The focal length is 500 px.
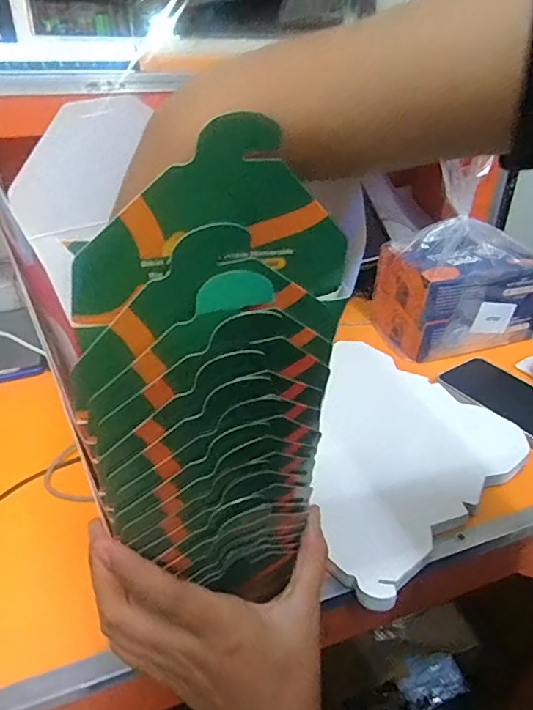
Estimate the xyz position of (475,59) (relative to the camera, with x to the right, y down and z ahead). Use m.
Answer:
(0.062, -0.088, 0.146)

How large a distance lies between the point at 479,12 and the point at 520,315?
1.840ft

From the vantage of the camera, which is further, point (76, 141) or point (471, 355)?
point (471, 355)

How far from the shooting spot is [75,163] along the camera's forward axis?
0.695ft

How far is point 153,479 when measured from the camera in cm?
19.7

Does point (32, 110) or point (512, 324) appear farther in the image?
point (512, 324)

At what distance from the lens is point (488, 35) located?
0.140 meters

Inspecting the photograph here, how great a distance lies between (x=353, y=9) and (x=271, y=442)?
8.532ft

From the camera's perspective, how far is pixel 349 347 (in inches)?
24.86

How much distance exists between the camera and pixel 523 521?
0.426 metres

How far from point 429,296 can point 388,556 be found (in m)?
0.299

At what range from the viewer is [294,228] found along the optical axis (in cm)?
17.0

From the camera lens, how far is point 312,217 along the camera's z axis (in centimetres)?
16.8

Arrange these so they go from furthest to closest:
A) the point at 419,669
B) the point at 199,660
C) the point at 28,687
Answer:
the point at 419,669, the point at 28,687, the point at 199,660

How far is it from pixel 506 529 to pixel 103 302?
39.4 centimetres

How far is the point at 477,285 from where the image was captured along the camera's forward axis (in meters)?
0.574

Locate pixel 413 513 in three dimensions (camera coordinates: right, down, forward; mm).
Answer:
(121, 129, 415)

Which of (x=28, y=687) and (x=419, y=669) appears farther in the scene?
(x=419, y=669)

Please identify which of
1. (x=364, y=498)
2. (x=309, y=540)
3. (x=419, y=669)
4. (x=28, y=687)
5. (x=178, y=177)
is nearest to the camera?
(x=178, y=177)

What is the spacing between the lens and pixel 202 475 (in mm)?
200

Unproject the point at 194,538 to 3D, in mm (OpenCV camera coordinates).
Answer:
(-32, 81, 226)

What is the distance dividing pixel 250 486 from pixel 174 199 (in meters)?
0.126

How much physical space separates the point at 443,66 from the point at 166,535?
0.682ft
